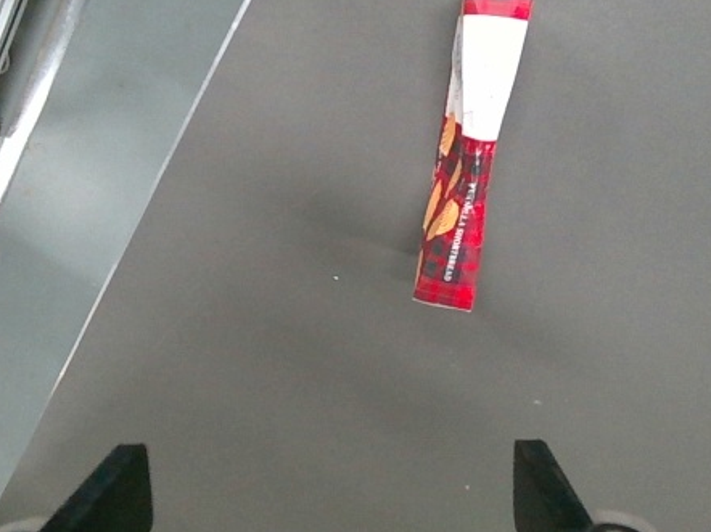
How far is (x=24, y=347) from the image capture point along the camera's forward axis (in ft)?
5.286

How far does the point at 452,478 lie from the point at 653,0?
0.446 m

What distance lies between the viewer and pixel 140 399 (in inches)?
25.03

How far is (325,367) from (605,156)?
30.6cm

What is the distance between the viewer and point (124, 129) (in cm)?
136.7

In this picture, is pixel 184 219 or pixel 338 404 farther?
pixel 338 404

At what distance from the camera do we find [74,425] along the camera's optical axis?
66.1 cm

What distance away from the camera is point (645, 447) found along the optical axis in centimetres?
55.4

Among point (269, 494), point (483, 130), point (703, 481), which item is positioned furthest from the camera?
point (269, 494)

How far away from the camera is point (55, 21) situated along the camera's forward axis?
4.318ft

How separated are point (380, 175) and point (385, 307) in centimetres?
11.9

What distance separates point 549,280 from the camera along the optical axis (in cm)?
52.1

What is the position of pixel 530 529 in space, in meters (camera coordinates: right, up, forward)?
(0.038, -0.057, 0.135)

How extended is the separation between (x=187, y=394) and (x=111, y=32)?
0.980m

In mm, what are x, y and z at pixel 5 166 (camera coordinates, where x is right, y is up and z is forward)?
(-807, 231, 1448)

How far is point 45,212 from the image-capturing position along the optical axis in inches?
57.95

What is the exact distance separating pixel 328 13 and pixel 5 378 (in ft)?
5.088

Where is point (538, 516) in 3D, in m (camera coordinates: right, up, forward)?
(0.037, -0.050, 0.125)

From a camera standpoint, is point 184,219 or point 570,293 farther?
point 184,219

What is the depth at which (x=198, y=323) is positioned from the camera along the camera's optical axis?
0.595 m

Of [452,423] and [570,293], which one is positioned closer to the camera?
[570,293]

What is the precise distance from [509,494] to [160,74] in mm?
1100

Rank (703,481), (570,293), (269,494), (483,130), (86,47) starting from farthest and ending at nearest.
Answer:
(86,47) > (269,494) > (703,481) > (570,293) > (483,130)
